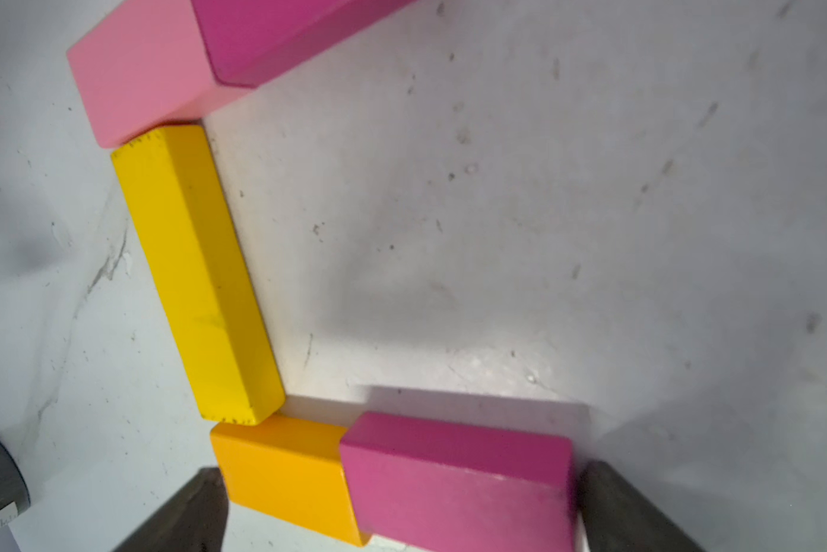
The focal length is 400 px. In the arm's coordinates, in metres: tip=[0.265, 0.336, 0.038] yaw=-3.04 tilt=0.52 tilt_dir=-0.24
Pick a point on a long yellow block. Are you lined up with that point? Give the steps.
Long yellow block: at (198, 274)
Spot straight below the gripper: (417, 464)
Offset right in the picture ≈ -0.074 m
Offset up in the picture ≈ 0.036 m
Picture right, in the arm's axes = (cos(yaw), sin(yaw)) = (cos(-3.04), sin(-3.04)) = (-0.995, -0.101)
Picture up, in the arm's axes = (-sin(yaw), cos(yaw)) = (0.101, -0.995)
Move = offset right × picture right + offset up × picture up = -0.074 × (-0.995, -0.101) + 0.036 × (0.101, -0.995) = (0.077, -0.028) m
Target = tip + move = (0.265, 0.336) + (0.077, -0.028) = (0.342, 0.308) m
Length of the move = √(0.077² + (-0.028)²) = 0.082 m
Lined up (within 0.02 m)? 0.082 ≥ 0.02, so no
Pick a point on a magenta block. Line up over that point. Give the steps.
Magenta block: at (459, 497)
Spot straight below the gripper: (417, 464)
Offset right in the picture ≈ 0.012 m
Offset up in the picture ≈ -0.004 m
Picture right, in the arm's axes = (cos(yaw), sin(yaw)) = (cos(-3.04), sin(-3.04)) = (-0.995, -0.101)
Picture up, in the arm's axes = (-sin(yaw), cos(yaw)) = (0.101, -0.995)
Move = offset right × picture right + offset up × picture up = 0.012 × (-0.995, -0.101) + (-0.004) × (0.101, -0.995) = (-0.012, 0.003) m
Target = tip + move = (0.265, 0.336) + (-0.012, 0.003) = (0.253, 0.339) m
Length of the move = √((-0.012)² + 0.003²) = 0.012 m
Lined up before moving (within 0.02 m)? 0.012 < 0.02, so yes
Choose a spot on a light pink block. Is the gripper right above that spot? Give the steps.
Light pink block: at (139, 57)
Spot straight below the gripper: (417, 464)
Offset right in the picture ≈ -0.084 m
Offset up in the picture ≈ 0.093 m
Picture right, in the arm's axes = (cos(yaw), sin(yaw)) = (cos(-3.04), sin(-3.04)) = (-0.995, -0.101)
Picture up, in the arm's axes = (-sin(yaw), cos(yaw)) = (0.101, -0.995)
Move = offset right × picture right + offset up × picture up = -0.084 × (-0.995, -0.101) + 0.093 × (0.101, -0.995) = (0.093, -0.084) m
Target = tip + move = (0.265, 0.336) + (0.093, -0.084) = (0.358, 0.252) m
Length of the move = √(0.093² + (-0.084)²) = 0.125 m
Lined up (within 0.02 m)? 0.125 ≥ 0.02, so no
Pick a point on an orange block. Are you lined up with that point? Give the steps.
Orange block: at (287, 481)
Spot straight below the gripper: (417, 464)
Offset right in the picture ≈ -0.045 m
Offset up in the picture ≈ -0.025 m
Picture right, in the arm's axes = (cos(yaw), sin(yaw)) = (cos(-3.04), sin(-3.04)) = (-0.995, -0.101)
Picture up, in the arm's axes = (-sin(yaw), cos(yaw)) = (0.101, -0.995)
Move = offset right × picture right + offset up × picture up = -0.045 × (-0.995, -0.101) + (-0.025) × (0.101, -0.995) = (0.042, 0.029) m
Target = tip + move = (0.265, 0.336) + (0.042, 0.029) = (0.307, 0.365) m
Length of the move = √(0.042² + 0.029²) = 0.051 m
Lined up (within 0.02 m)? 0.051 ≥ 0.02, so no
